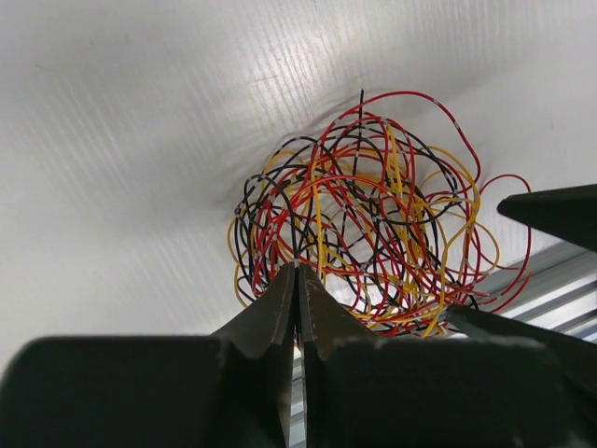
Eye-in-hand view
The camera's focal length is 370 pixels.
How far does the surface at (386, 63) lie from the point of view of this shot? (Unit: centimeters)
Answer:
18.4 centimeters.
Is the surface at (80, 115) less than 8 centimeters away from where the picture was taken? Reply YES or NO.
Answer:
NO.
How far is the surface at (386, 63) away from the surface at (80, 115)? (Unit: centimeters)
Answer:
15.4 centimeters.
